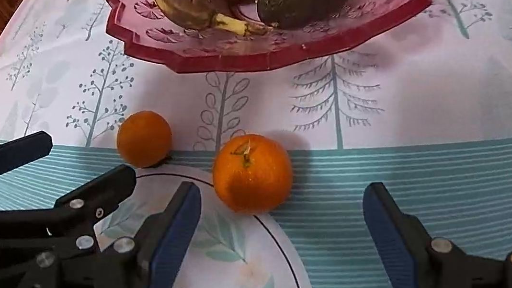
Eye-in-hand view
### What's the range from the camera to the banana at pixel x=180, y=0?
roughly 7.8 in

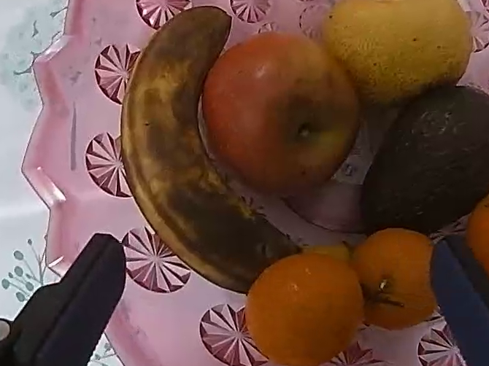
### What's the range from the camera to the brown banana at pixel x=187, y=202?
roughly 6.1 in

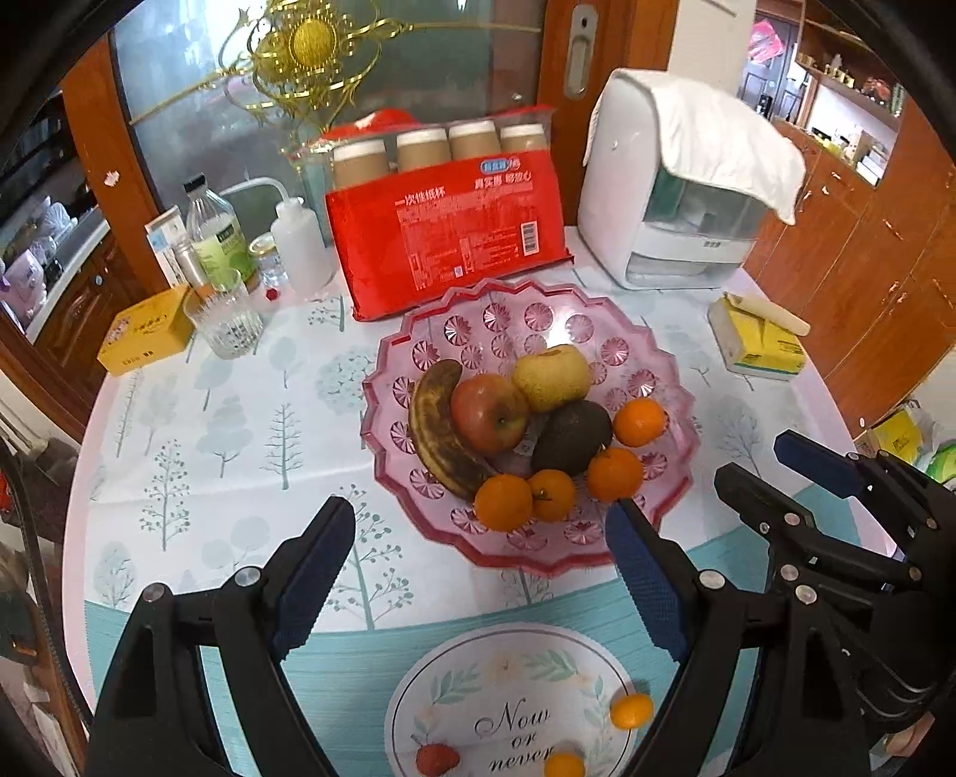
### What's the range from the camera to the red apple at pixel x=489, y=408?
roughly 11.1 in

